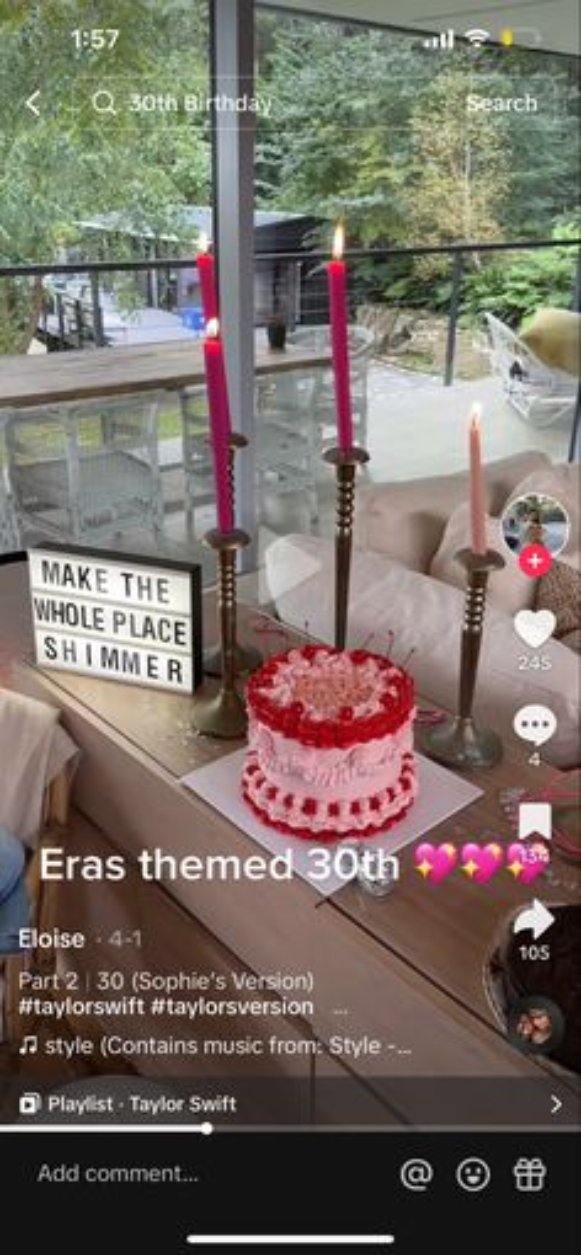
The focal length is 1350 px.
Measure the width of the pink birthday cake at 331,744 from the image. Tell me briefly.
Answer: Around 0.19 metres across.
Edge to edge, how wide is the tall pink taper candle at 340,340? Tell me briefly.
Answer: Probably around 0.02 metres.
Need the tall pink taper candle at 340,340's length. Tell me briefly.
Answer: close to 0.24 metres
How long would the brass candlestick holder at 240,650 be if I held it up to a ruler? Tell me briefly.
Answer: Probably 0.29 metres.
